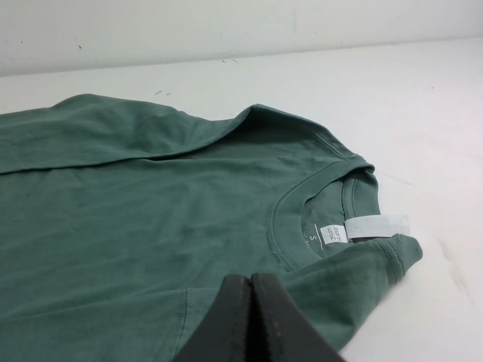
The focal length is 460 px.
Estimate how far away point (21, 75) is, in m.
0.73
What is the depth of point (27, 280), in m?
0.34
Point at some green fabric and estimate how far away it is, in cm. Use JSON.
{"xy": [93, 202], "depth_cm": 41.8}
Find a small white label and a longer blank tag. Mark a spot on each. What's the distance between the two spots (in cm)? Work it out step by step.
Small white label: at (334, 235), depth ~ 35.5 cm
Longer blank tag: at (375, 225), depth ~ 35.1 cm
Gap across the image ~ 3.1 cm
Depth gap = 35.5 - 35.1 = 0.4 cm
Distance = sqrt(gap across the image**2 + depth gap**2) = sqrt(3.1**2 + 0.4**2) = 3.1 cm
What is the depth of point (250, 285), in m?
0.11
